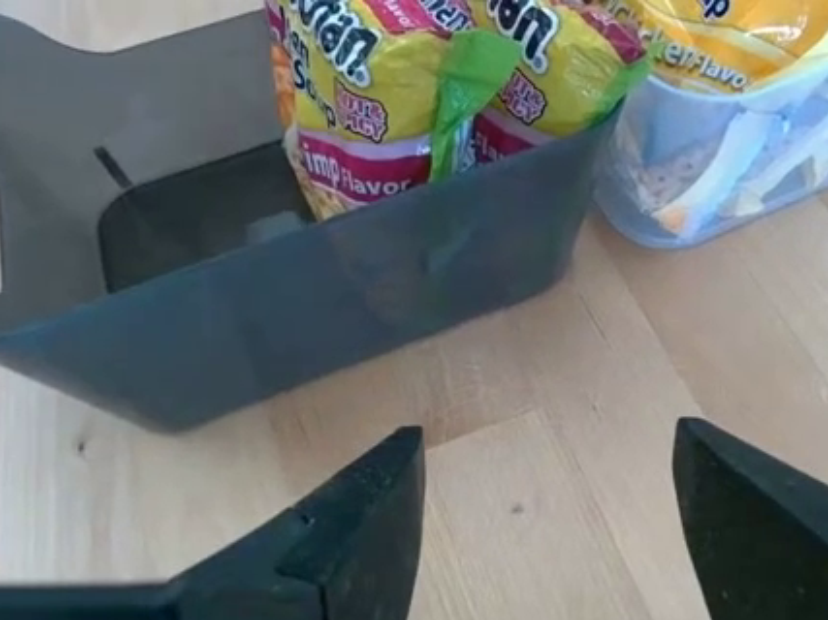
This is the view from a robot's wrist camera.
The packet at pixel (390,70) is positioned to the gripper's left.
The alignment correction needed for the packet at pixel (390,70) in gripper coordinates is 3 centimeters to the left and 7 centimeters up.
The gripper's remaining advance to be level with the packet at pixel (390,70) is 7 centimeters.
